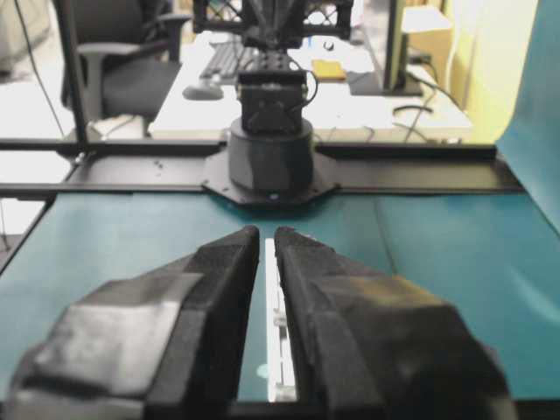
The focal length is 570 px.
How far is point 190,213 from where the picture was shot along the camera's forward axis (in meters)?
0.763

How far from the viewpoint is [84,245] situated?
693 millimetres

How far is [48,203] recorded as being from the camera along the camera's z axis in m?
0.784

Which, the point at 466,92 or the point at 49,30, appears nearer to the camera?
the point at 466,92

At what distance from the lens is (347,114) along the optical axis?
113.7cm

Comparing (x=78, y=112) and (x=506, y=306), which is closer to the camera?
(x=506, y=306)

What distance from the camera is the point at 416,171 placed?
873 mm

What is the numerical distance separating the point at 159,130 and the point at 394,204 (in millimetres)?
497

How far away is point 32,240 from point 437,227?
0.509 metres

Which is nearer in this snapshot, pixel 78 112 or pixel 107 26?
pixel 78 112

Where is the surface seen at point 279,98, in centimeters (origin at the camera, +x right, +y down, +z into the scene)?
(0.4, -14.1, 67.0)

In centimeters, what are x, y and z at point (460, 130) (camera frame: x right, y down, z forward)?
(35.5, -16.8, 109.5)

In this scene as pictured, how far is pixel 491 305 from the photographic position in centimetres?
59.8

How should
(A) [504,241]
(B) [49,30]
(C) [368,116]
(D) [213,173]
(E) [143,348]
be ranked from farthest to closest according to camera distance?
1. (B) [49,30]
2. (C) [368,116]
3. (D) [213,173]
4. (A) [504,241]
5. (E) [143,348]

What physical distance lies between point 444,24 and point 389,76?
31.13 inches

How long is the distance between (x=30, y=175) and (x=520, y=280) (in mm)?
714

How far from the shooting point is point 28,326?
56.3 centimetres

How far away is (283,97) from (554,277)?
371mm

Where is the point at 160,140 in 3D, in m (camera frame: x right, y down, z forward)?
(-0.188, -0.126, 0.922)

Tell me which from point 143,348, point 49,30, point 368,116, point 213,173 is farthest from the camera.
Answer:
point 49,30

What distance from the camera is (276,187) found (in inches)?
29.30

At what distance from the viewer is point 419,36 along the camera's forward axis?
1.890 metres

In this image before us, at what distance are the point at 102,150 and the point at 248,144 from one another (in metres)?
0.307
